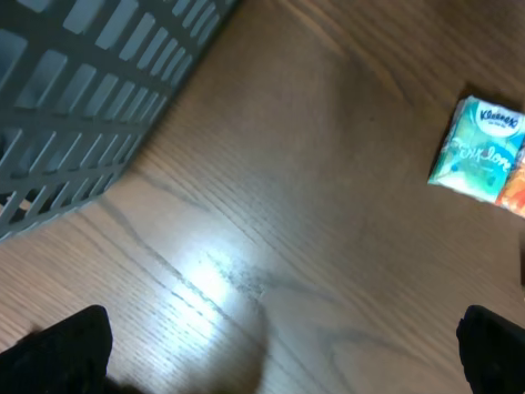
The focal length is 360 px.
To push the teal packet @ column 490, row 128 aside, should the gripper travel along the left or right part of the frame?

right

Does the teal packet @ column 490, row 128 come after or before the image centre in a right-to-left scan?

before

